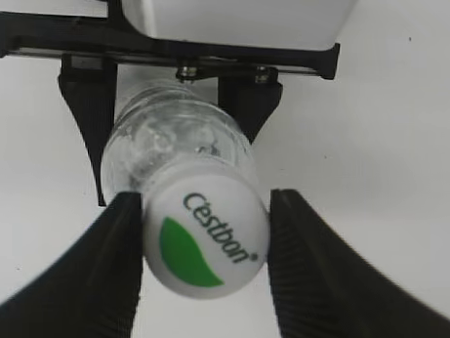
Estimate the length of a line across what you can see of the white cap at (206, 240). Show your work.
Physical span ≈ 3.5 cm
Opposite edges: (206, 160), (206, 298)
Span in pixels = 298 − 160 = 138 px
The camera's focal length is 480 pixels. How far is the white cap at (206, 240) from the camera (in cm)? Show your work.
Depth = focal length × physical span ÷ span in pixels = 480 × 3.5 ÷ 138 = 12.2 cm
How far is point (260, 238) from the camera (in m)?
0.124
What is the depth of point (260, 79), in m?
0.248
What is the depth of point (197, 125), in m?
0.183
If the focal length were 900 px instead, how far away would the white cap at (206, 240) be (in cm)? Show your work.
Depth = focal length × physical span ÷ span in pixels = 900 × 3.5 ÷ 138 = 22.8 cm
